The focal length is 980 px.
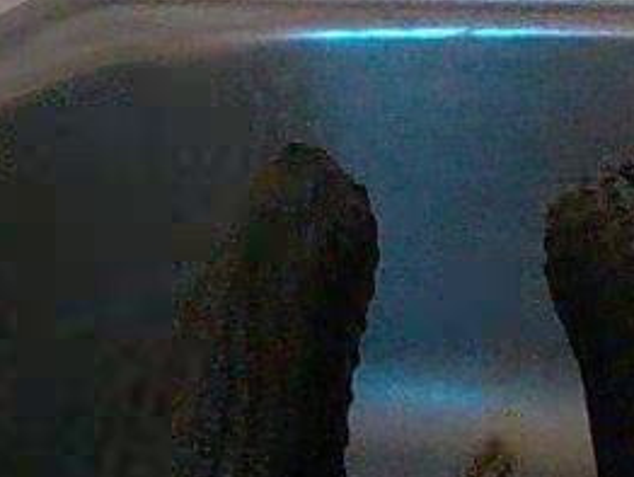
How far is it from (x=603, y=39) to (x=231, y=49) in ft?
0.438

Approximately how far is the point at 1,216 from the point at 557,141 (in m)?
0.190

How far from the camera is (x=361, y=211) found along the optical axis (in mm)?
96

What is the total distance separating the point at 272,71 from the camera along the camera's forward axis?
0.352m

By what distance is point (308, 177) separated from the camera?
9.1 centimetres

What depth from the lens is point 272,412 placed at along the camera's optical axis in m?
0.067

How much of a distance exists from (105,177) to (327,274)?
0.267 m

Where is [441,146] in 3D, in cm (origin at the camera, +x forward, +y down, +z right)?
(35.3, -3.5, 4.6)

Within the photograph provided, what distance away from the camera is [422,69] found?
1.126 feet

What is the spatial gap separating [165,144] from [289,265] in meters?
0.276

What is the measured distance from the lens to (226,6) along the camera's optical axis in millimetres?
364

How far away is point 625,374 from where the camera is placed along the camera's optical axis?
7.8 centimetres

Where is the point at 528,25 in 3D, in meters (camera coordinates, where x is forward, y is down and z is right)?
(0.330, -0.076, 0.075)

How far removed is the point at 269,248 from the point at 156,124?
0.893 feet

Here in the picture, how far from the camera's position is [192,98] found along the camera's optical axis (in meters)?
0.349

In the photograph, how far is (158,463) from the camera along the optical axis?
64 millimetres

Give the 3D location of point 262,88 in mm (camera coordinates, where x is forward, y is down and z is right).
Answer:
(353, -56, -20)
